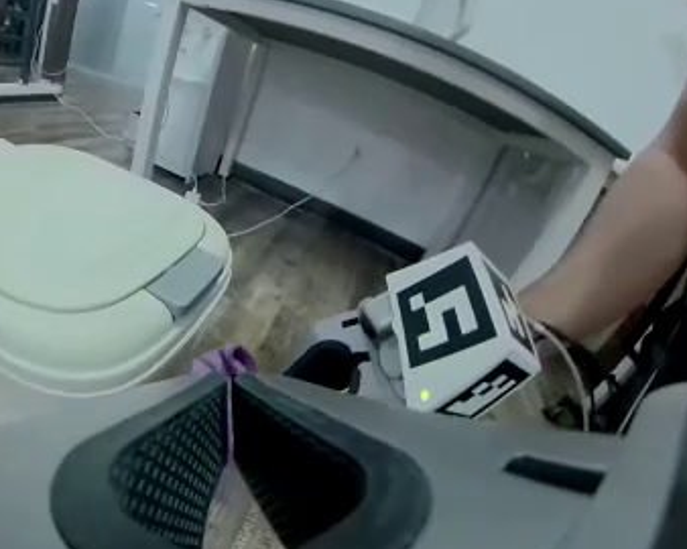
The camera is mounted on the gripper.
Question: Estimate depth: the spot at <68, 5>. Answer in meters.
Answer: Roughly 1.008m

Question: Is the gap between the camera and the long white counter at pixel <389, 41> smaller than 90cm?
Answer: Yes

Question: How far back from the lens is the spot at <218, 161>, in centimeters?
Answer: Roughly 137.0cm

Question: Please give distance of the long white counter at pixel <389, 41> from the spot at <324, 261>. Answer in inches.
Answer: Roughly 30.3in

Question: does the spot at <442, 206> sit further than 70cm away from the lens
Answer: Yes

